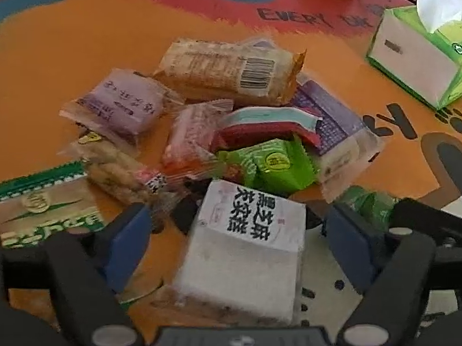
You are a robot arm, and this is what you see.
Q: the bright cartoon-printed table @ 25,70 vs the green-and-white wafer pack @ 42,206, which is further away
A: The bright cartoon-printed table.
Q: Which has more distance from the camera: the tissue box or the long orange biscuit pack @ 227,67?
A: The tissue box.
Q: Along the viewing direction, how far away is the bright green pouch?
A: Around 21.3 cm.
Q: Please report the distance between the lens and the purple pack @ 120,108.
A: Around 23.1 cm.
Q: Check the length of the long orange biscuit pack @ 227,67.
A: Around 9.0 cm.
